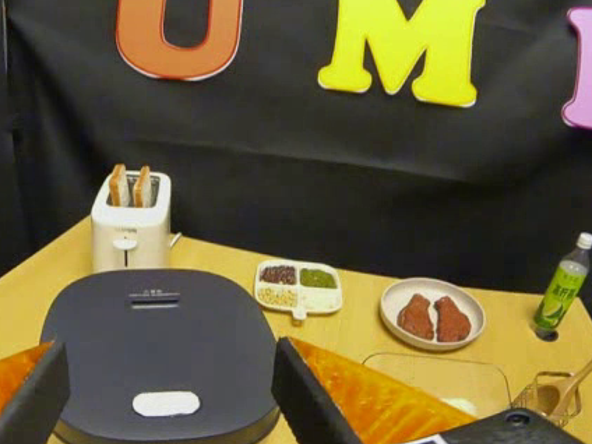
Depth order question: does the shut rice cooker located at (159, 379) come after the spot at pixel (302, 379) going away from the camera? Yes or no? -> yes
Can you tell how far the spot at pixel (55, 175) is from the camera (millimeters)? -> around 956 mm
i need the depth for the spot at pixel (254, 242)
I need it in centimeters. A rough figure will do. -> around 98 cm
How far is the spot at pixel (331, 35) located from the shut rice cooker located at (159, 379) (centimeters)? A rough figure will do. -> around 74 cm
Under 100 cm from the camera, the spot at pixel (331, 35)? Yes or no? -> yes
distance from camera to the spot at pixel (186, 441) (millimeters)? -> around 264 mm
